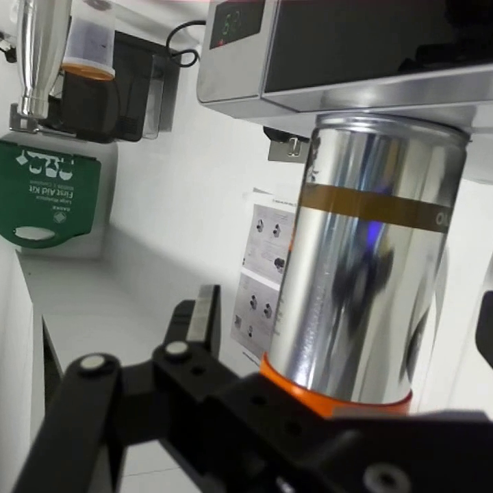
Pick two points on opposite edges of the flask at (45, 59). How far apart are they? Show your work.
True span ≈ 6.3 cm
Endpoints: (17, 58), (61, 60)
Apparent span = √((61 - 17)² + (60 - 58)²) = 44 px
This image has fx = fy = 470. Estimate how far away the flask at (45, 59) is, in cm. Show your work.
Distance from the camera = focal length · true span / apparent span = 470 · 6.3 / 44 = 67.3 cm
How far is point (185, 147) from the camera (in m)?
1.137
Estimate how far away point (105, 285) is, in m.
1.423
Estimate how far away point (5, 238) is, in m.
1.587
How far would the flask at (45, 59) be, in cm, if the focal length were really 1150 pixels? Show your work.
Distance from the camera = focal length · true span / apparent span = 1150 · 6.3 / 44 = 164.7 cm
